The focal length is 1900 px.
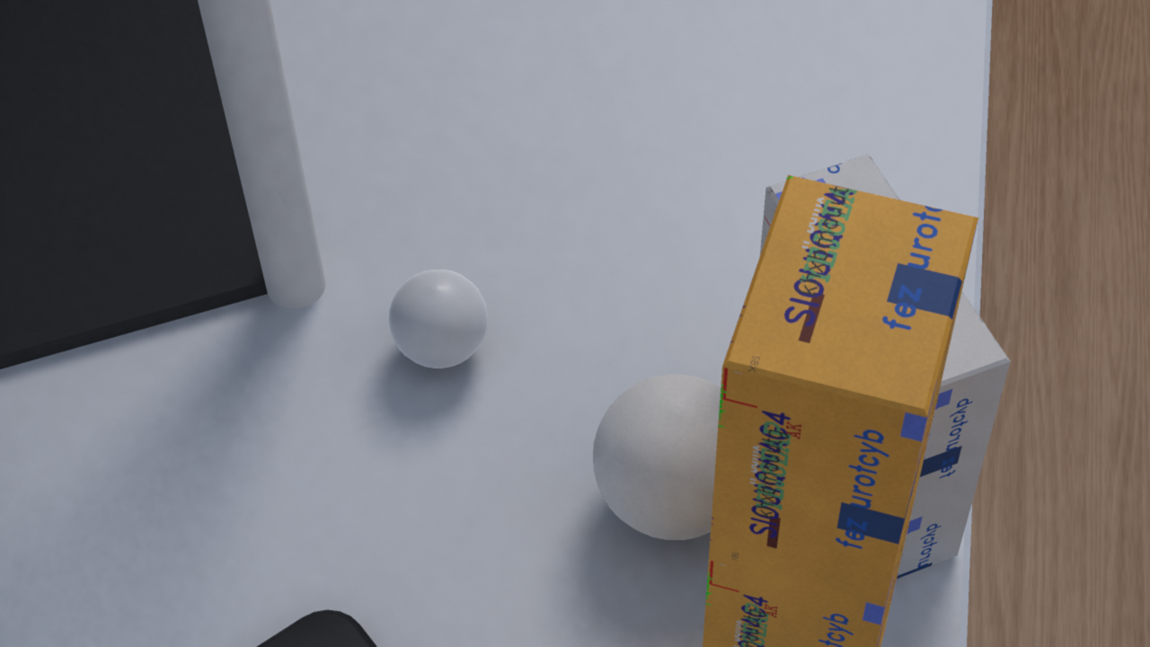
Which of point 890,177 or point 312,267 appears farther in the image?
point 890,177

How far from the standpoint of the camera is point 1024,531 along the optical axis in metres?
1.292

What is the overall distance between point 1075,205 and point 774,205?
3.492 ft

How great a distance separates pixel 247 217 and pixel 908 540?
0.718 ft

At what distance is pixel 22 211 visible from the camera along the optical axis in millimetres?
569

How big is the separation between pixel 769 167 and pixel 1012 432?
2.655 ft

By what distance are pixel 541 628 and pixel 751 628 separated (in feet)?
0.342

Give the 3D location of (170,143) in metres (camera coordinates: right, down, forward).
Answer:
(-0.124, -0.055, 0.585)

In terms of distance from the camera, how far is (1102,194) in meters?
1.474

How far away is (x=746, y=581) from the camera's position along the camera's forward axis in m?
0.380

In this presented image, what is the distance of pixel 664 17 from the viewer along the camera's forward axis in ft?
2.043

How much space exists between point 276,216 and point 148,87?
0.347 feet

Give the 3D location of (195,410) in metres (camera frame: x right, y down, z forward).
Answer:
(-0.106, 0.024, 0.531)

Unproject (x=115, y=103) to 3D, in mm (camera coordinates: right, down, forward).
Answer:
(-144, -69, 595)

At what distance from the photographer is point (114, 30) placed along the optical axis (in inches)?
24.23

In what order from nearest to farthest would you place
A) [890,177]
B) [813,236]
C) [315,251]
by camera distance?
[813,236], [315,251], [890,177]

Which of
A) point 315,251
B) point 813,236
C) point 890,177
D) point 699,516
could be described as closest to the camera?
point 813,236

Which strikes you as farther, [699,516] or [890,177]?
[890,177]

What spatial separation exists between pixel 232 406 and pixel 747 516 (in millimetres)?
214

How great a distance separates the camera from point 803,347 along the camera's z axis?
0.328 meters

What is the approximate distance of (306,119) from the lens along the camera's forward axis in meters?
0.598

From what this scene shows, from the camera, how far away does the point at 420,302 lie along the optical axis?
0.519 meters

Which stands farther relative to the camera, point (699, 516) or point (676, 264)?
point (676, 264)
